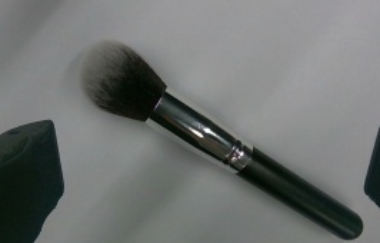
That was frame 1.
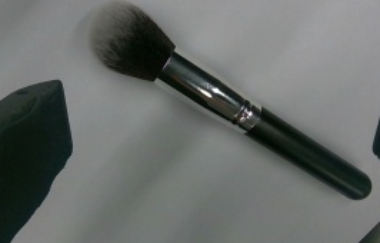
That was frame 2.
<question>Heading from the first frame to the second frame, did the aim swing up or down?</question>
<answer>Down</answer>
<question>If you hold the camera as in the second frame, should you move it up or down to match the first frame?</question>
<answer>Up</answer>
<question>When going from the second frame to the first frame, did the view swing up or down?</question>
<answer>Up</answer>
